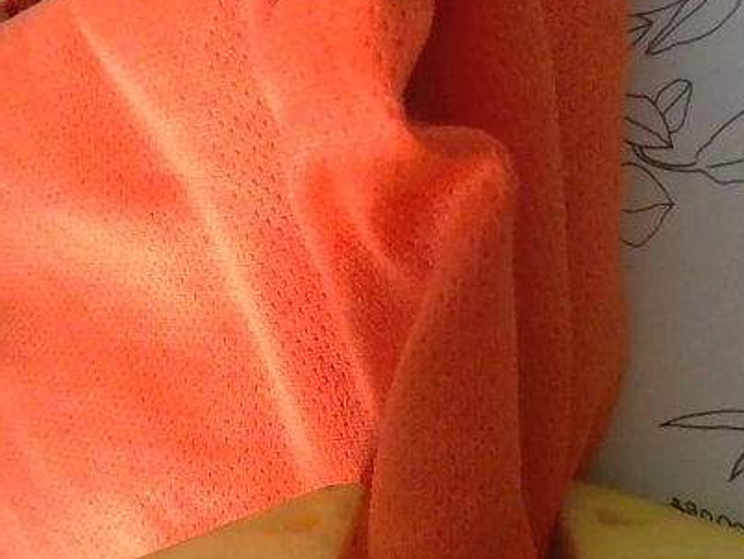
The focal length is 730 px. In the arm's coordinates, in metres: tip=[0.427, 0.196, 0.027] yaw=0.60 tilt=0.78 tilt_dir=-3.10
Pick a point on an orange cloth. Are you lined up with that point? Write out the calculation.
Orange cloth: at (243, 230)
Going straight down, the gripper lands at: (507, 488)
Error right in the picture ≈ -0.019 m
Error up in the picture ≈ 0.037 m
Picture right, in the arm's axes = (cos(yaw), sin(yaw)) = (cos(0.60), sin(0.60)) = (0.825, 0.565)
Picture up, in the arm's axes = (-sin(yaw), cos(yaw)) = (-0.565, 0.825)
Move = error right · picture right + error up · picture up = -0.019 · (0.825, 0.565) + 0.037 · (-0.565, 0.825) = (-0.037, 0.020) m
Target = tip + move = (0.427, 0.196) + (-0.037, 0.020) = (0.390, 0.216) m
Distance to move = √((-0.037)² + 0.020²) = 0.042 m
Lined up (within 0.02 m)? 0.042 ≥ 0.02, so no
